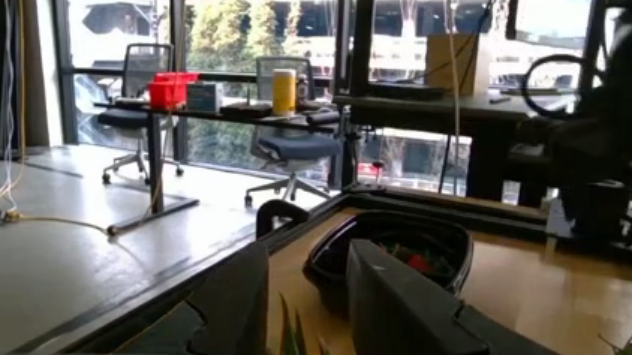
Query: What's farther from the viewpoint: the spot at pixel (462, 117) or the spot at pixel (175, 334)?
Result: The spot at pixel (462, 117).
